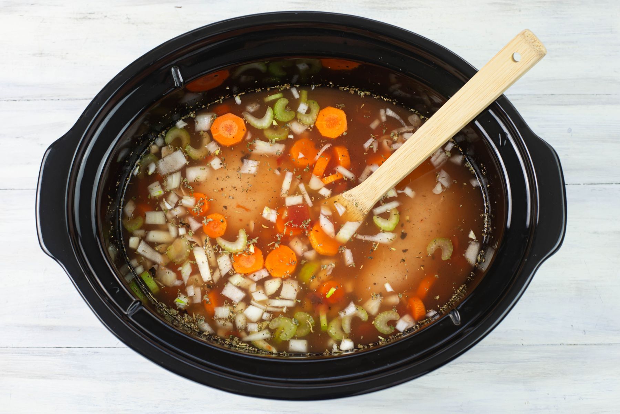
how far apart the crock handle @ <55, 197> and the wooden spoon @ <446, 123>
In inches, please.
10.3 inches.
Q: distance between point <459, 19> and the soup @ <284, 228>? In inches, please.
8.6 inches.
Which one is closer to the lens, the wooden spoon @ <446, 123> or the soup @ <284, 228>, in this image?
The wooden spoon.
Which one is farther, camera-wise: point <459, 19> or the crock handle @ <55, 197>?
Point <459, 19>.
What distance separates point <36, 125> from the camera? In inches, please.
16.2 inches.
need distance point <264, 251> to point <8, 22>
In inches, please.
11.0 inches.
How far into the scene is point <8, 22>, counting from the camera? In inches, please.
16.5 inches.
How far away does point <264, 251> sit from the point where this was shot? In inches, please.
15.5 inches.
